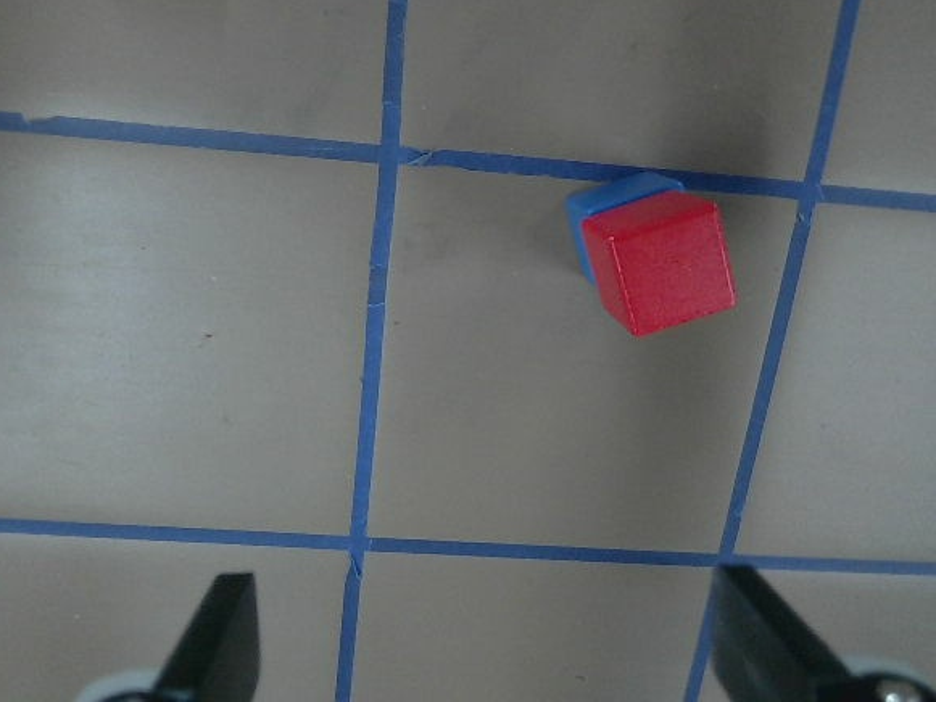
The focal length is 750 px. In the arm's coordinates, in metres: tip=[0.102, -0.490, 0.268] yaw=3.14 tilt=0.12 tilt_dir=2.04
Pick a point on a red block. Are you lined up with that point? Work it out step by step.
Red block: at (658, 251)
Going straight down, the gripper lands at: (418, 312)
Error right in the picture ≈ 0.102 m
Error up in the picture ≈ 0.045 m
Picture right, in the arm's axes = (cos(yaw), sin(yaw)) = (cos(3.14), sin(3.14)) = (-1.000, 0.002)
Picture up, in the arm's axes = (-sin(yaw), cos(yaw)) = (-0.002, -1.000)
Move = error right × picture right + error up × picture up = 0.102 × (-1.000, 0.002) + 0.045 × (-0.002, -1.000) = (-0.102, -0.045) m
New position = tip + move = (0.102, -0.490) + (-0.102, -0.045) = (0.000, -0.535) m
Distance to move = √((-0.102)² + (-0.045)²) = 0.111 m
Lined up (within 0.02 m)? 0.111 ≥ 0.02, so no
